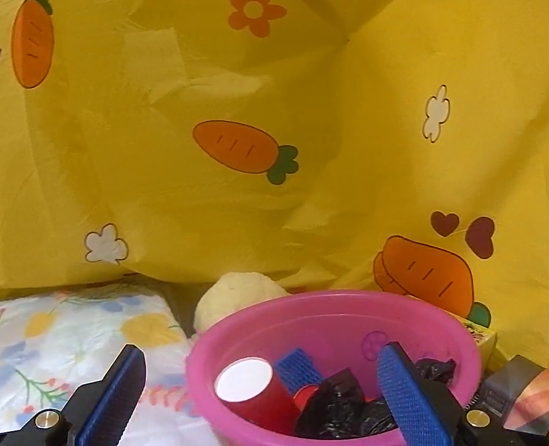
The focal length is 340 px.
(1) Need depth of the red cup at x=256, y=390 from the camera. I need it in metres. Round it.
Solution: 0.24 m
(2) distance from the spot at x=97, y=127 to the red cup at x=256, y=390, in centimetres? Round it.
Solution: 40 cm
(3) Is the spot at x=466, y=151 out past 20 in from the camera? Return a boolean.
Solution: False
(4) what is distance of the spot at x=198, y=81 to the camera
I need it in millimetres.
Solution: 488 mm
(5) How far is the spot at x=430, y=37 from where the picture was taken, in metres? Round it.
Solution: 0.35 m
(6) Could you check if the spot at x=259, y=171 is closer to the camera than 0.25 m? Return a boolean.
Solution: False
